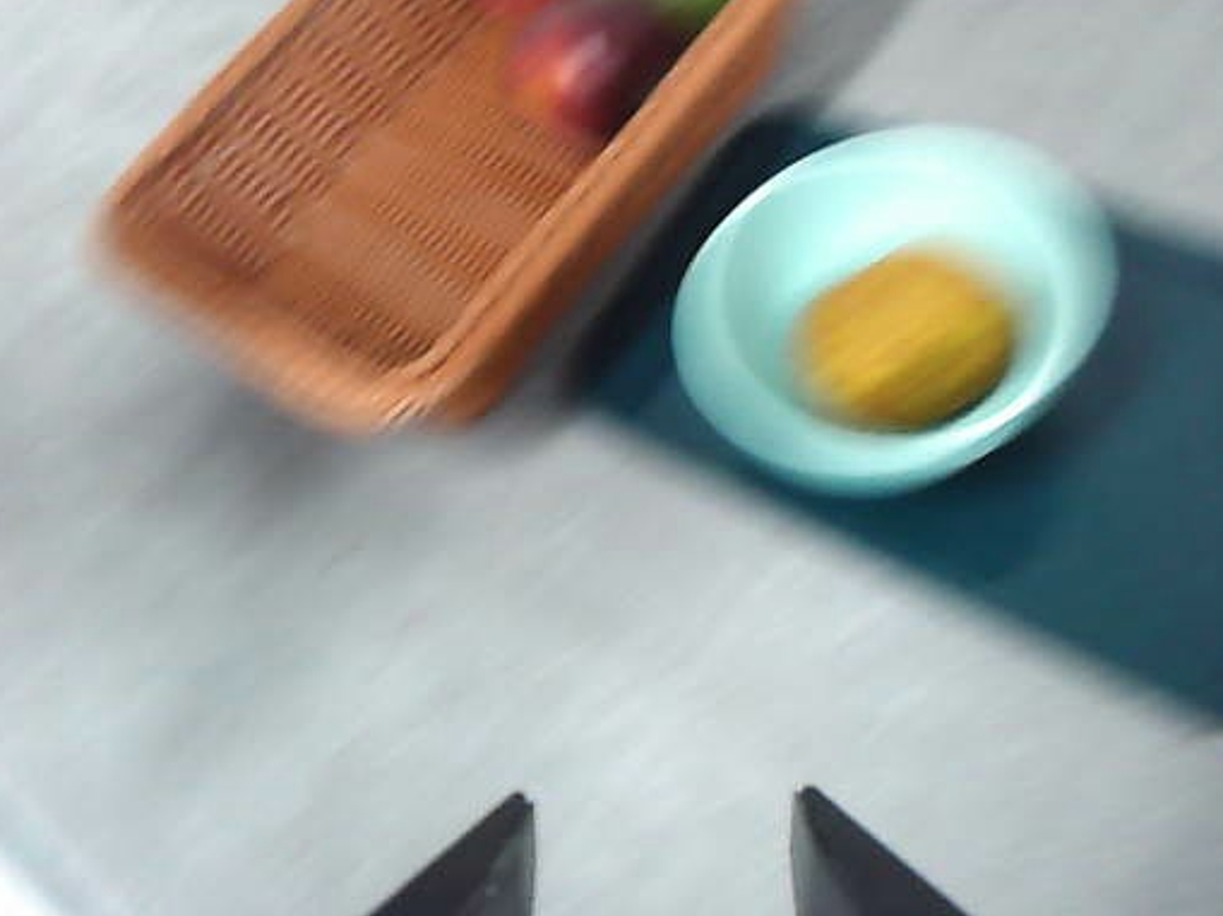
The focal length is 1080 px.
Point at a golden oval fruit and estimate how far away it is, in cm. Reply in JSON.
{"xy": [904, 337], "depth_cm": 34.8}
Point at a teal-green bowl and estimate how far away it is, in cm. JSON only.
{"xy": [736, 354], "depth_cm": 36.4}
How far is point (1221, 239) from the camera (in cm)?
38.3
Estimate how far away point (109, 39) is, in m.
0.583
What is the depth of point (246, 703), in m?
0.397
